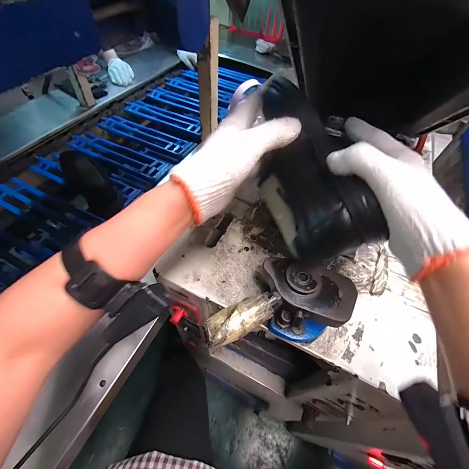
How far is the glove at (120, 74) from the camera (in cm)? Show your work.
Edges: (119, 58), (119, 86)
True size ≈ 11.9 cm
Size in the image = 86 - 58 = 28 px
Focal length ≈ 240 px
Distance = focal length × true size / size in the image = 240 × 11.9 / 28 = 102.0 cm
